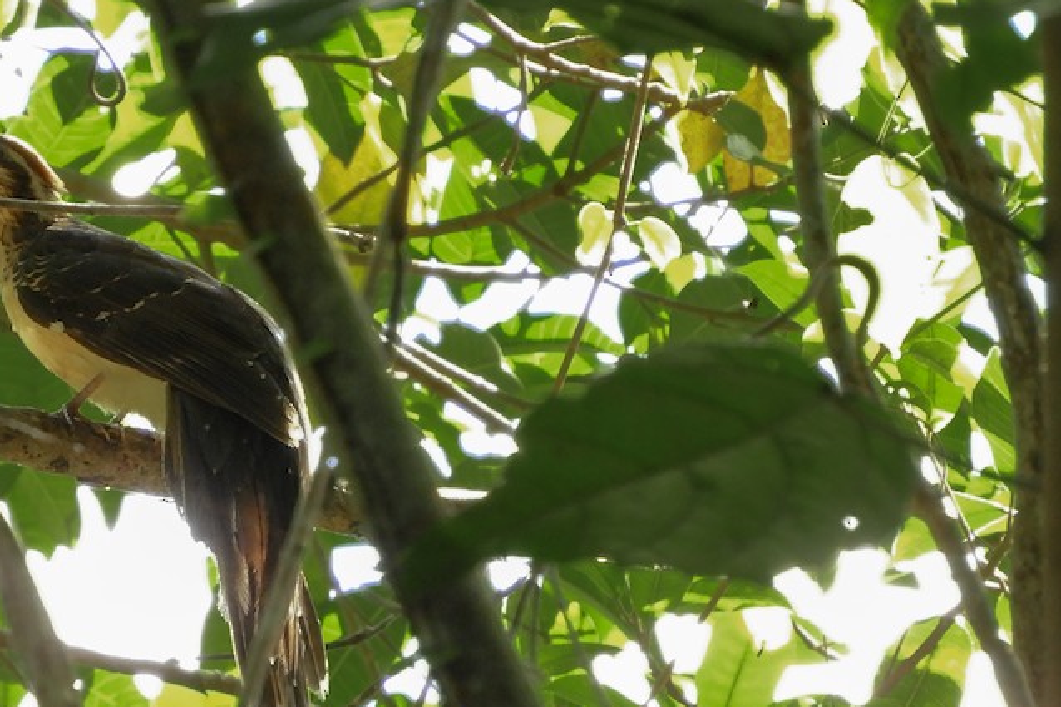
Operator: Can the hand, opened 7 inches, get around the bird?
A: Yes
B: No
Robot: A
